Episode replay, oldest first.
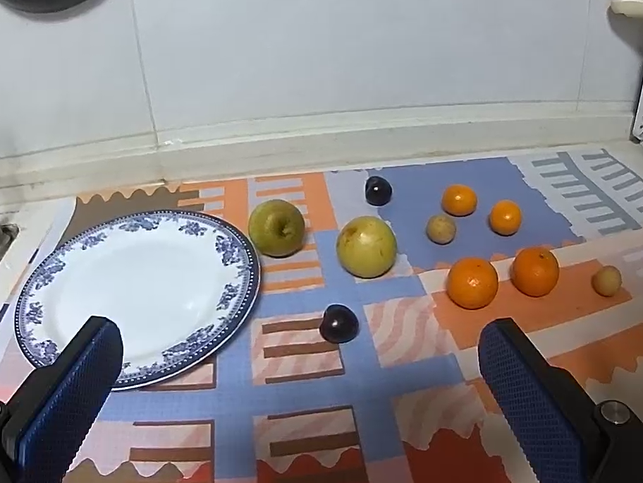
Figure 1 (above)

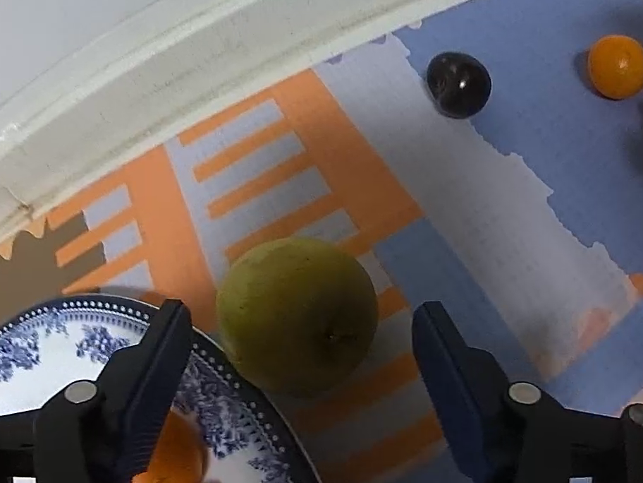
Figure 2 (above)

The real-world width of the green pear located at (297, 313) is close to 4.7 cm.
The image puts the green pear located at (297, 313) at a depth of 11.0 cm.
